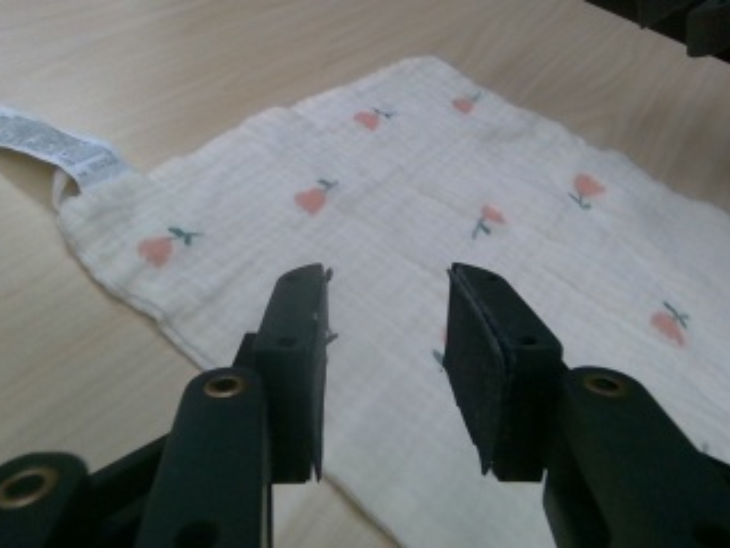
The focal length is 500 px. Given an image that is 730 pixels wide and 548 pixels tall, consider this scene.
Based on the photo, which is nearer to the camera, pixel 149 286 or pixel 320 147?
pixel 149 286

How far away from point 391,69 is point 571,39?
7.66 inches

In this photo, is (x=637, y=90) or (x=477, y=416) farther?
(x=637, y=90)

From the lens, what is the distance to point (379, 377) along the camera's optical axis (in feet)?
0.64

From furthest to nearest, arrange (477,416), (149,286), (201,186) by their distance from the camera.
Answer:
(201,186) > (149,286) > (477,416)

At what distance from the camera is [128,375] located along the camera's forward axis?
17.5cm

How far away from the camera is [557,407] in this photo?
7.1 centimetres

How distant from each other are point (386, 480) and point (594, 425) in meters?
0.12

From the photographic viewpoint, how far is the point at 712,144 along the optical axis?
36.4 cm

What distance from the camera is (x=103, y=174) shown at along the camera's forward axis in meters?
0.23

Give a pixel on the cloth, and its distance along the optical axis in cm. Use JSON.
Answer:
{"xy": [493, 215], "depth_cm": 26.9}

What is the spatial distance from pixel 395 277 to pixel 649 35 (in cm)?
41.7

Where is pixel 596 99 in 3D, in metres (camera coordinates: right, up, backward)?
(0.172, 0.130, -0.375)

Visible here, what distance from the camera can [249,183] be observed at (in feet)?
0.82

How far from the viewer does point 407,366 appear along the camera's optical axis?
0.20 m

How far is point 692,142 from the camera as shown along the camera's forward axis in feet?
1.18

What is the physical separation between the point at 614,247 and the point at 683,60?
0.958 feet

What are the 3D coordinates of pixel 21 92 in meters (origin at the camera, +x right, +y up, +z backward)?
(-0.187, 0.099, -0.259)
